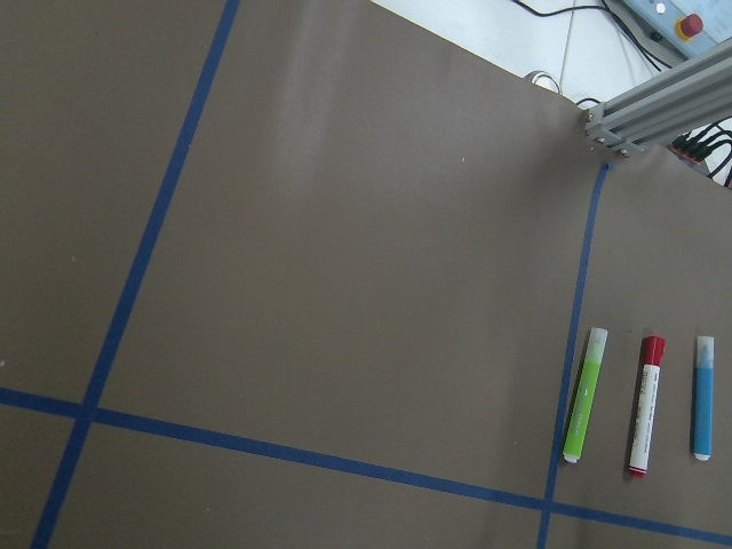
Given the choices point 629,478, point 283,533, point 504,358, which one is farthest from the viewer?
point 629,478

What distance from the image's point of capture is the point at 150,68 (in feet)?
1.314

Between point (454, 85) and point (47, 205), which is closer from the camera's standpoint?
point (47, 205)

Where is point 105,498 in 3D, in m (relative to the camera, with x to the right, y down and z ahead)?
(-0.176, 0.150, 0.358)

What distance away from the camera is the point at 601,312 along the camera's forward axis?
1.770 ft

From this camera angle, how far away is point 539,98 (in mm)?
539

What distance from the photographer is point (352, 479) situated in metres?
0.423

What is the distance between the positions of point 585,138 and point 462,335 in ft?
0.838

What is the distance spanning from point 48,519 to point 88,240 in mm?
186

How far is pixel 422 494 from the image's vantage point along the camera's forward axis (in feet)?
1.456

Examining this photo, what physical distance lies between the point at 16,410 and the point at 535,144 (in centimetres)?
49.1

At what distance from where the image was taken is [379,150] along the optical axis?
0.465 m

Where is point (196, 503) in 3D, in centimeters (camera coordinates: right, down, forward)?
(-12.1, 16.2, 37.8)

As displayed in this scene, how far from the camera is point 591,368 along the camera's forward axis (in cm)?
51.9

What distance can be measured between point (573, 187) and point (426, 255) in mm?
190

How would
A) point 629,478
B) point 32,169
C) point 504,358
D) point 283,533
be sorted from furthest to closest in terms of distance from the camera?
point 629,478, point 504,358, point 283,533, point 32,169

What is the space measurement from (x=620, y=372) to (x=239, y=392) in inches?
15.03

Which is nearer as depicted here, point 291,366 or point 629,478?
point 291,366

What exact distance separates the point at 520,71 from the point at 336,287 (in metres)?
0.417

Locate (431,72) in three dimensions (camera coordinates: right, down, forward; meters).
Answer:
(0.061, -0.190, 0.495)

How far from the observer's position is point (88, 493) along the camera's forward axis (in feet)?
1.162

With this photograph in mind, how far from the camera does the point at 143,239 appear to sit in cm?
38.5

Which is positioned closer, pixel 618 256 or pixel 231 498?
pixel 231 498
